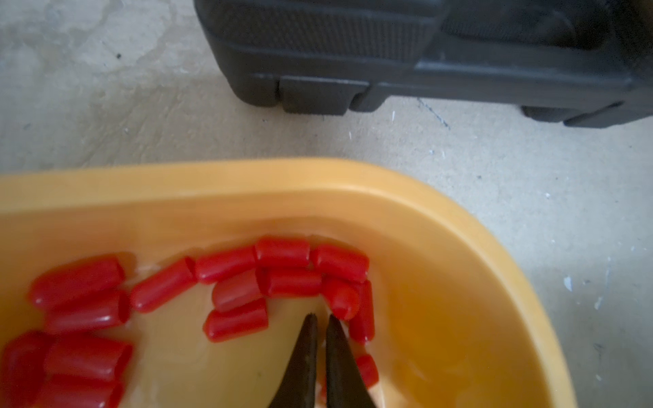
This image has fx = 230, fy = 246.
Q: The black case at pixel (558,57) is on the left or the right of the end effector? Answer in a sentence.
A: Aligning the TCP with the black case at pixel (558,57) requires a shift to the right.
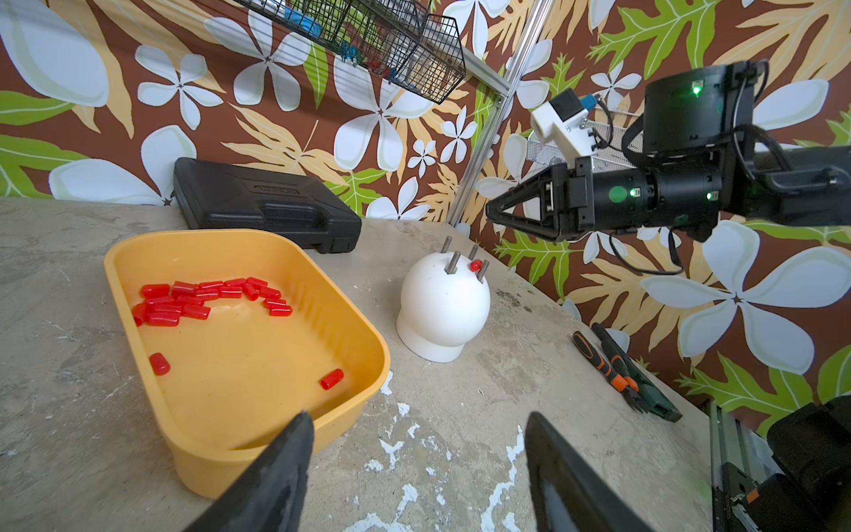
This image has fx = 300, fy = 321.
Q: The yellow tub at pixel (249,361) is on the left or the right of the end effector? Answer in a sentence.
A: Aligning the TCP with the yellow tub at pixel (249,361) requires a shift to the left.
